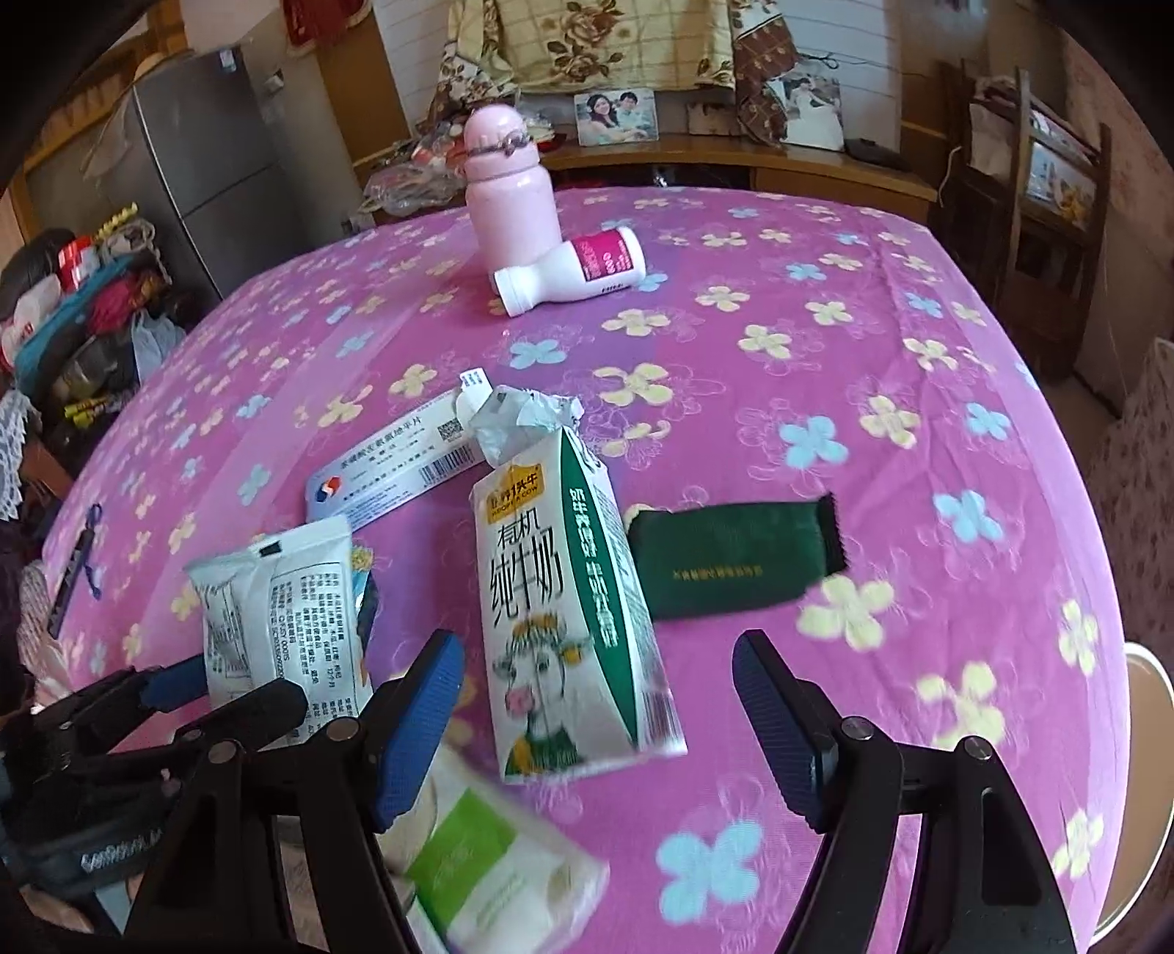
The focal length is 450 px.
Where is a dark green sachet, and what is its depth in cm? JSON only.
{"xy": [726, 557], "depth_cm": 15.5}
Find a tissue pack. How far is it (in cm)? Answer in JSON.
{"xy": [483, 859], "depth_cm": 11.2}
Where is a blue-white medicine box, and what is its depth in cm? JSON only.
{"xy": [396, 478], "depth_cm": 21.8}
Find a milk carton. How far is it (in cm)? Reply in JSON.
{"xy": [565, 601], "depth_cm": 13.1}
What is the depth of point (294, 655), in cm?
13.7
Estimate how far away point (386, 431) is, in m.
0.24
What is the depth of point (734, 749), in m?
0.14
